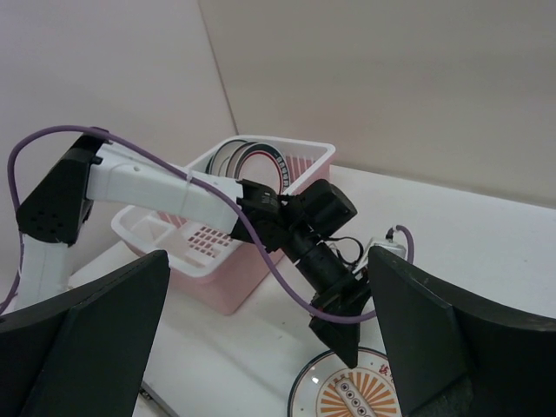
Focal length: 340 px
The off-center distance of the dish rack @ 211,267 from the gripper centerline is 97 mm left.
